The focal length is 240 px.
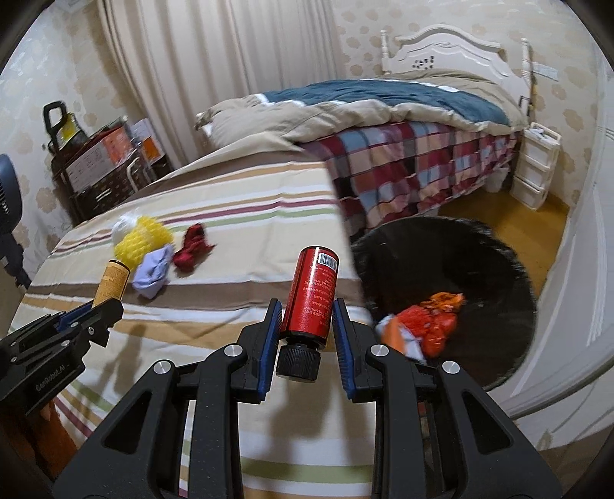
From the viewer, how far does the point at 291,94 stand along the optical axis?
3.382 ft

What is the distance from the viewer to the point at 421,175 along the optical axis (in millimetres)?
696

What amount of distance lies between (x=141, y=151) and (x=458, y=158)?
6.009ft

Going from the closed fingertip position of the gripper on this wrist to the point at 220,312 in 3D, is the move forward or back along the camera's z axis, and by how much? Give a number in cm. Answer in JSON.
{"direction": "forward", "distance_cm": 4.8}

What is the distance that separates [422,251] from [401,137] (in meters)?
0.410

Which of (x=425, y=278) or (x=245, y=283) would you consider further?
(x=425, y=278)

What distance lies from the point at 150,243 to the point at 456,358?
391 mm

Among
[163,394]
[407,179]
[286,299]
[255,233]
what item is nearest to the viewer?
[163,394]

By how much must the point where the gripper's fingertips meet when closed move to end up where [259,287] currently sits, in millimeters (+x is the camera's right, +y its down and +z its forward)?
(-41, -4, 60)

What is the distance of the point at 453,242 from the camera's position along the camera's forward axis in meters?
0.328

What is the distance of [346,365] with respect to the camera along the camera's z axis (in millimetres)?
75

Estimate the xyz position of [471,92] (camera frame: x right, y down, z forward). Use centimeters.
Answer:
(104.4, -98.7, 98.5)

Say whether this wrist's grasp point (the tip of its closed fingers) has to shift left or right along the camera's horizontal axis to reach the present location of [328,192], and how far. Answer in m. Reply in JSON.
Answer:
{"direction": "right", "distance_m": 0.025}

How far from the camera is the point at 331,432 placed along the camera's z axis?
10.3 cm

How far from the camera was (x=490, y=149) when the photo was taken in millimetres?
869

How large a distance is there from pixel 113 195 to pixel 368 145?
1187mm

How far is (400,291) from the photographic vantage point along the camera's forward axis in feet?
1.137

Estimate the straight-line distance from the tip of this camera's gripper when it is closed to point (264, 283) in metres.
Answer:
0.073

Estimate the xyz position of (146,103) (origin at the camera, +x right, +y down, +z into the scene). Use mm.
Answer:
(-1260, -1127, 1272)

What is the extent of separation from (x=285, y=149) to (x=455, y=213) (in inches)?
46.54

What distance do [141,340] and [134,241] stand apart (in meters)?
0.111

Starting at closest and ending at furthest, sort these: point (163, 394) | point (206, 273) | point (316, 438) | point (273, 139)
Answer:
point (163, 394), point (316, 438), point (206, 273), point (273, 139)

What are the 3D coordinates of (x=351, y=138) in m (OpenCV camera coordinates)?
(0.107, -0.266, 0.527)

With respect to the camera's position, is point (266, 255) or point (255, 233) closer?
point (266, 255)

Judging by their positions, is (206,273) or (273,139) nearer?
(206,273)

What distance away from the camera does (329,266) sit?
123mm

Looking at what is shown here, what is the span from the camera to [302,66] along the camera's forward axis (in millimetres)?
1775
